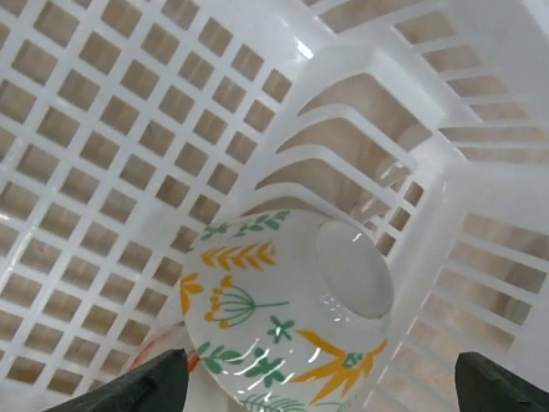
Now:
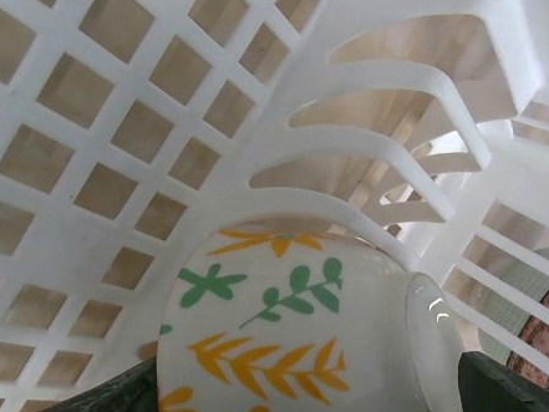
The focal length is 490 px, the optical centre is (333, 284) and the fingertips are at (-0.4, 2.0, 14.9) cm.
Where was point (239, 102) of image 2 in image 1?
[247, 144]
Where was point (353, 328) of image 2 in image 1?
[283, 237]
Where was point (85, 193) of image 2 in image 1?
[161, 191]
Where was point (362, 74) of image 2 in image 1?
[313, 117]
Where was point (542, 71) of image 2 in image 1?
[438, 104]
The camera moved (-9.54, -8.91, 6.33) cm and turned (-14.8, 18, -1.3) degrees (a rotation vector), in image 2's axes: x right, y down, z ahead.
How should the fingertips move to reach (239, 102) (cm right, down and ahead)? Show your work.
Match in image 1: (247, 144)
Lens distortion: small
With the camera's turn undone = (247, 144) rotated by (14.8, -18, 1.3) degrees = (54, -42)
Disparity in x = 54 − 239 = -185 px
Pixels from centre = 54 − 333 = -279 px
Depth = (focal length × move right − pixels from centre × move ahead) ÷ disparity = (490 × (-9.54) − (-279) × 6.33) ÷ (-185) = (-4674.6 − (-1766.07)) ÷ (-185) = -2908.53 ÷ (-185) = 15.7 cm
Right of the camera = (x − centre x) × depth ÷ focal length = (239 − 333) × 15.7 ÷ 490 = -3.0 cm
Down from the camera = (y − centre y) × depth ÷ focal length = (102 − 284) × 15.7 ÷ 490 = -5.8 cm
Offset = (right, down, depth) − fingertips = (-3.0, -5.8, 15.7) − (-0.4, 2.0, 14.9) = (-2.6, -7.8, 0.8) cm
Between the fingers? no
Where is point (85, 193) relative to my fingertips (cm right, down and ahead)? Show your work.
Match in image 1: (161, 191)
Lens distortion: small
With the camera's turn undone = (161, 191) rotated by (14.8, -18, 1.3) degrees = (-68, 7)
Disparity in y = 7 − 193 = -186 px
Pixels from centre = 7 − 284 = -277 px
Depth = (focal length × move down − pixels from centre × move ahead) ÷ disparity = (490 × (-8.91) − (-277) × 6.33) ÷ (-186) = (-4365.9 − (-1753.41)) ÷ (-186) = -2612.49 ÷ (-186) = 14.0 cm
Right of the camera = (x − centre x) × depth ÷ focal length = (85 − 333) × 14.0 ÷ 490 = -7.1 cm
Down from the camera = (y − centre y) × depth ÷ focal length = (193 − 284) × 14.0 ÷ 490 = -2.6 cm
Offset = (right, down, depth) − fingertips = (-7.1, -2.6, 14.0) − (-0.4, 2.0, 14.9) = (-6.7, -4.6, -0.9) cm
Between the fingers? no
